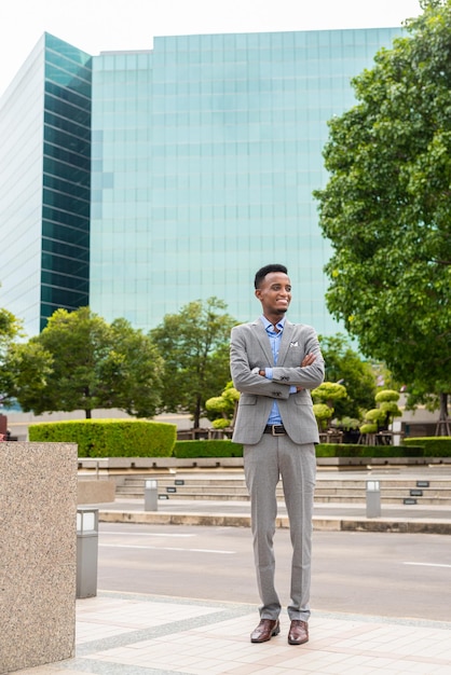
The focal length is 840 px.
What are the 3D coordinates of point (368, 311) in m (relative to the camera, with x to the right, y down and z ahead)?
(3.84, -0.71, 22.48)

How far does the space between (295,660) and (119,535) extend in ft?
33.7

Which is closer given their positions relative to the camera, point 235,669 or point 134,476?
point 235,669

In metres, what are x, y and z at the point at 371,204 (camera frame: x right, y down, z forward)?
(4.23, -3.85, 24.17)

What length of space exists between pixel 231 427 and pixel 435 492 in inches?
960

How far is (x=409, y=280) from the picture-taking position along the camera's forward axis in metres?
21.6

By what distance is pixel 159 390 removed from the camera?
51375 mm

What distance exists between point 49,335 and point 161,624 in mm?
44459

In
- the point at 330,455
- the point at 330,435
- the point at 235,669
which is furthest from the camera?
the point at 330,435

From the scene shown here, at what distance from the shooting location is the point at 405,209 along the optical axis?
23.1 m

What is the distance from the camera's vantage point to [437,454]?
126 feet

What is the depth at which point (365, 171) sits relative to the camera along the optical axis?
2405cm

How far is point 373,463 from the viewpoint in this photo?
34938 millimetres

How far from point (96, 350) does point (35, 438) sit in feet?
71.1

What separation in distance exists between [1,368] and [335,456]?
16.7 m

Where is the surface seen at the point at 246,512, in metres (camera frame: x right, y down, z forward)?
(0.42, 3.51, 16.75)

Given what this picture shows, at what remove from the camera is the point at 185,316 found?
56.3 metres

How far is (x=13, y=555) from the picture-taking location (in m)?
4.14

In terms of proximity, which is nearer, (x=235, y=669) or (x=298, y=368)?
(x=235, y=669)

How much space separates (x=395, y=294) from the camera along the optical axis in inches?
861

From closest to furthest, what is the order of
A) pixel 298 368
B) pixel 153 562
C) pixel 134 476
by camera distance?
pixel 298 368, pixel 153 562, pixel 134 476

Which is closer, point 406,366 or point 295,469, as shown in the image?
point 295,469

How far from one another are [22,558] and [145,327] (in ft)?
242
